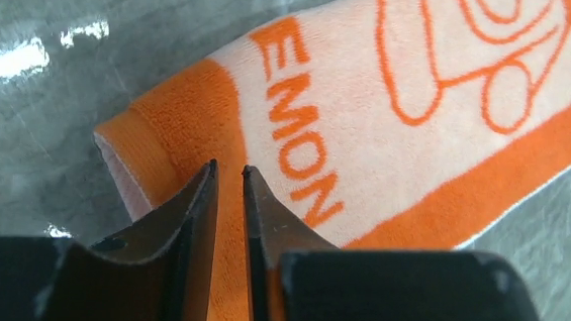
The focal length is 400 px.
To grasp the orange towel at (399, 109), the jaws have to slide right.
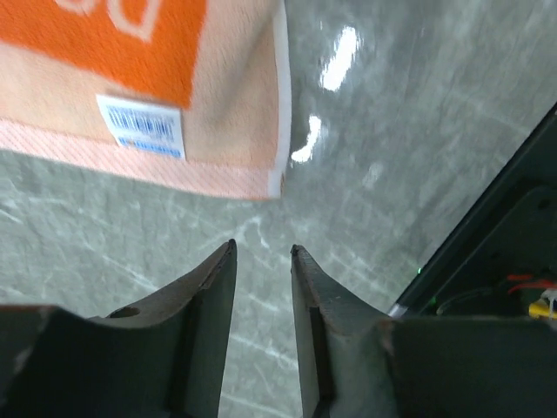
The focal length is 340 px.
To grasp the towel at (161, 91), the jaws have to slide left.
